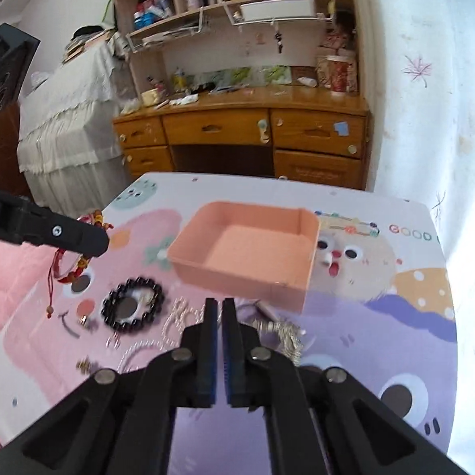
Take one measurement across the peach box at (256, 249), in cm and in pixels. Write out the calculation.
Real size ≈ 18.2 cm
Edges: (180, 232), (312, 263)
Size in pixels = sqrt((312 - 180)^2 + (263 - 232)^2) = 136 px
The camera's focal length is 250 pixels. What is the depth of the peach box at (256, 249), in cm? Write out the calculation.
Depth = focal length * real size / size in pixels = 250 * 18.2 / 136 = 33.5 cm
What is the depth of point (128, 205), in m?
0.506
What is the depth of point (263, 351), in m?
0.078
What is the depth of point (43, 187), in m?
1.702
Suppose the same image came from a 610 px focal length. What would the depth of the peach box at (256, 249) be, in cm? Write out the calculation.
Depth = focal length * real size / size in pixels = 610 * 18.2 / 136 = 81.6 cm
